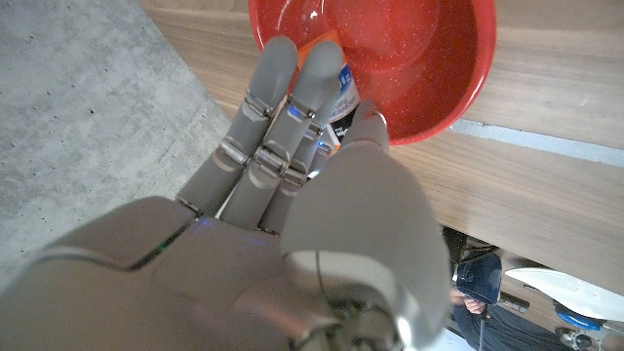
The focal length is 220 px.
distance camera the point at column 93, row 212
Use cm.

34.6

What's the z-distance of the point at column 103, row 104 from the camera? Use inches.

12.5

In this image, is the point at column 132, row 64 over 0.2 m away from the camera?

yes

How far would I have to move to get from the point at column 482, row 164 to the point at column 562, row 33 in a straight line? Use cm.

13.5

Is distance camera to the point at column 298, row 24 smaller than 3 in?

no

